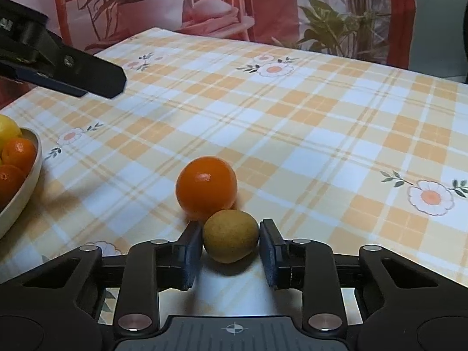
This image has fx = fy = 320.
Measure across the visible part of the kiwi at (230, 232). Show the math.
Actual span ≈ 2.5 cm
Edge pixels: (230, 209), (230, 263)
Span in pixels = 263 - 209 = 54 px
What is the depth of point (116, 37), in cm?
62.7
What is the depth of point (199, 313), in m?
0.141
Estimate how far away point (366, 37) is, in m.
0.775
